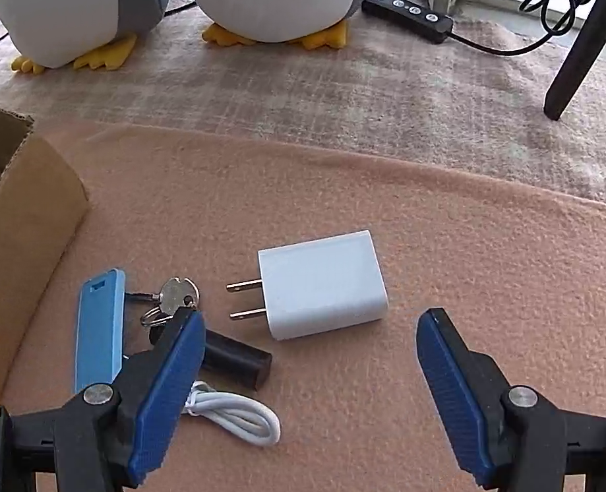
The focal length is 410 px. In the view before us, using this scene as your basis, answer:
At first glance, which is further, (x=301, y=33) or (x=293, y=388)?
(x=301, y=33)

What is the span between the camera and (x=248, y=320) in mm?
175

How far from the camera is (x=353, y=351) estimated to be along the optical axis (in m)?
0.164

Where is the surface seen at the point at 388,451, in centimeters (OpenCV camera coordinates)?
(3.3, 8.2, 14.5)

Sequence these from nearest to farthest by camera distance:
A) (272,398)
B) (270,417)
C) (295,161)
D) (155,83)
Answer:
(270,417) < (272,398) < (295,161) < (155,83)

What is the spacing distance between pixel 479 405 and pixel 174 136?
0.693 feet

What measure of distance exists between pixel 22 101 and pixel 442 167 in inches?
13.06

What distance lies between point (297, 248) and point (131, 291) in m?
0.088

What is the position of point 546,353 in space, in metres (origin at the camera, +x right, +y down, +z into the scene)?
(0.106, 0.049, 0.151)

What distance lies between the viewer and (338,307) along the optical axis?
0.494 ft

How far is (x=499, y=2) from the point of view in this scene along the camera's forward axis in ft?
0.805

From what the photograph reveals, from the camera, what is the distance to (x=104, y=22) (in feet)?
0.793

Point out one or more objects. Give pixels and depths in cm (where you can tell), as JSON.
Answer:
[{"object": "white cable", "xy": [241, 417]}, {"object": "desk", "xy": [537, 278], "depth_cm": 16.6}, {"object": "black cylinder", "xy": [237, 360], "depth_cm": 15.3}, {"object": "white charger", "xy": [323, 291], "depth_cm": 15.3}, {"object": "blue tag", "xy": [99, 332], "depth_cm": 16.4}]

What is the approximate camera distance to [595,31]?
157 mm

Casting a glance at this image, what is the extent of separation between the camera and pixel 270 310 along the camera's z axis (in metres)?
0.152

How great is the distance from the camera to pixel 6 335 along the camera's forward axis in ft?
0.531

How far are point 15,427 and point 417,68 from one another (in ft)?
0.851

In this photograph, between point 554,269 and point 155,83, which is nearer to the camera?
point 554,269
